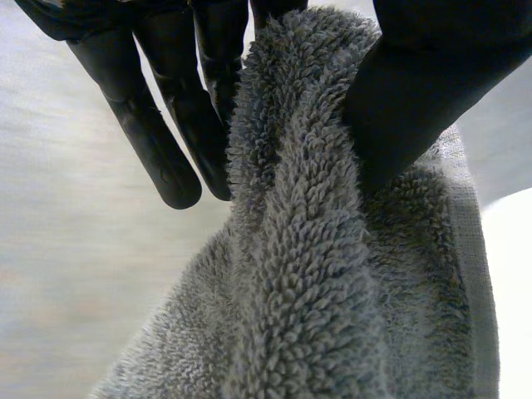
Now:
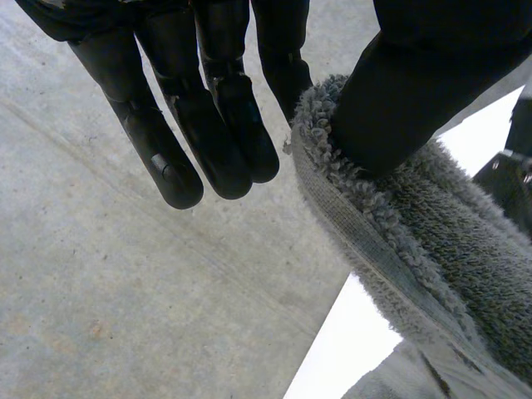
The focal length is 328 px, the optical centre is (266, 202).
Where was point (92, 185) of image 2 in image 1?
[119, 154]
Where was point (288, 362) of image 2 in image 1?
out of view
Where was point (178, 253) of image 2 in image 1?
[186, 248]
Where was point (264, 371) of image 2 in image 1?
out of view
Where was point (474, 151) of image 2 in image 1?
out of view
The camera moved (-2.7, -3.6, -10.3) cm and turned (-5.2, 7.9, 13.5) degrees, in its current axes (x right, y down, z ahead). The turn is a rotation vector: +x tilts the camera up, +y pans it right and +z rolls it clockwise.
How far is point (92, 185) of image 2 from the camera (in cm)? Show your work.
Match in image 1: (119, 154)
Lens distortion: small
Without the rotation = (119, 154) rotated by (5.2, -7.9, -13.5) degrees = (47, 163)
Disparity in x = 47 - 92 = -45 px
Pixels from centre = 47 - 266 = -219 px
Depth = (focal length · move right - pixels from centre · move ahead) / disparity = (328 · (-2.7) - (-219) · (-10.3)) / (-45) = (-885.6 - 2255.7) / (-45) = -3141.3 / (-45) = 69.8 cm
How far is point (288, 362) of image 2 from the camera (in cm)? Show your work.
Match in image 1: out of view, so can't triangulate
Depth ≈ 73.6 cm
